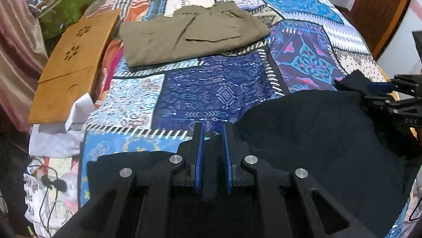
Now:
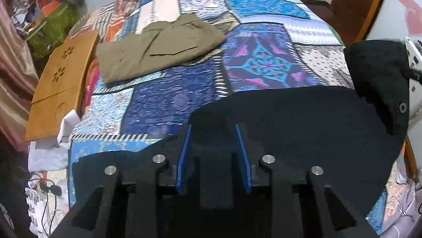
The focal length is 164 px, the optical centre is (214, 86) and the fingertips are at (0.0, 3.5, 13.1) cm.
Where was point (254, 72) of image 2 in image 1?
[303, 72]
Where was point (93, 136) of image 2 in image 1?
[116, 128]
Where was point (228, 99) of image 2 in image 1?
[291, 97]
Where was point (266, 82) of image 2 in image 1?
[316, 83]
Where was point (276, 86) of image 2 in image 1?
[326, 87]
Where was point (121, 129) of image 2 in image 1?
[153, 122]
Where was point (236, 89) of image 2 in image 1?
[290, 87]
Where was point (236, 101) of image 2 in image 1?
[301, 100]
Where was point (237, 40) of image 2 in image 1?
[283, 35]
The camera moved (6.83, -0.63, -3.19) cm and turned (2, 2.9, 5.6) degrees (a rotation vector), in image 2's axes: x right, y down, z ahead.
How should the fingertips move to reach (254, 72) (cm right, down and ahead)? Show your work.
In image 1: (303, 72)
Lens distortion: too large to triangulate
Estimated depth ≈ 30.7 cm
Right of the camera ≈ 7.7 cm
Down from the camera ≈ -2.6 cm
Offset = (right, down, depth) − fingertips = (7.7, -2.6, 30.7) − (0.0, 3.5, 13.1) = (7.7, -6.1, 17.6) cm
If I closed now, would that point be between the fingertips? no
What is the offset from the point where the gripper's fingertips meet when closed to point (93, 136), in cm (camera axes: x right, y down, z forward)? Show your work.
In image 1: (116, 128)
Lens distortion: too large to triangulate
Estimated depth ≈ 22.2 cm
Right of the camera ≈ -21.2 cm
Down from the camera ≈ 8.8 cm
Offset = (right, down, depth) − fingertips = (-21.2, 8.8, 22.2) − (0.0, 3.5, 13.1) = (-21.2, 5.3, 9.1) cm
If I closed now, would that point be between the fingertips? no
